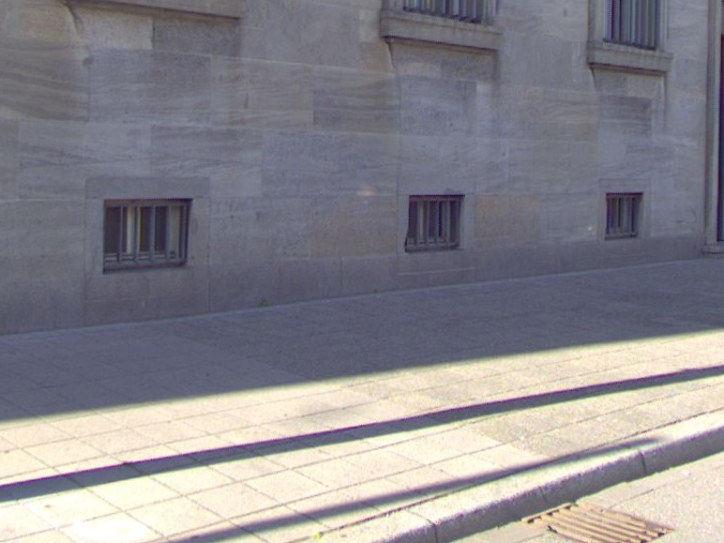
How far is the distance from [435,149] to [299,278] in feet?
6.80

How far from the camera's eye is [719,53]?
1397cm

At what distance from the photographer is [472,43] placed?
1053cm

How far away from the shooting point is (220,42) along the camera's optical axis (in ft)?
27.5

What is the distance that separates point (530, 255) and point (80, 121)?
5.55 metres

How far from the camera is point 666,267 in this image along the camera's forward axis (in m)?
12.5

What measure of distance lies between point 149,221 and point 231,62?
55.3 inches

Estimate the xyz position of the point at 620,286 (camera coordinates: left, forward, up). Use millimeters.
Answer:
(-2532, 10813, -125)

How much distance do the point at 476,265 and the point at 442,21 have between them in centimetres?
236

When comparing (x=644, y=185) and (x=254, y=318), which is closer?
(x=254, y=318)

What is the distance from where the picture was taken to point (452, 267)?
417 inches

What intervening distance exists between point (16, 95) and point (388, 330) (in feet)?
10.3

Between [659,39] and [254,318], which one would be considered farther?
[659,39]

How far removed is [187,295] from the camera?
835 cm

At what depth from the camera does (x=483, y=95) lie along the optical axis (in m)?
10.8

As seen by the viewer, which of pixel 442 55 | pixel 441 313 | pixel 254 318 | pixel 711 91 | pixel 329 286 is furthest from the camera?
pixel 711 91

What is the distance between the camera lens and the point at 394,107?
32.4 ft

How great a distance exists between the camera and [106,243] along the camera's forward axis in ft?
26.5

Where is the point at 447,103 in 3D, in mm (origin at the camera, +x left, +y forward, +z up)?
(-828, 10400, 1583)

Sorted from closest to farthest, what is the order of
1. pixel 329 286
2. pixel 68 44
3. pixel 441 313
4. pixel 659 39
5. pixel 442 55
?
pixel 68 44
pixel 441 313
pixel 329 286
pixel 442 55
pixel 659 39

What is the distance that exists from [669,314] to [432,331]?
259 cm

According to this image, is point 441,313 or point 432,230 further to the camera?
point 432,230

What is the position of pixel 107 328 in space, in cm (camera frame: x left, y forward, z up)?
(182, 755, -39)
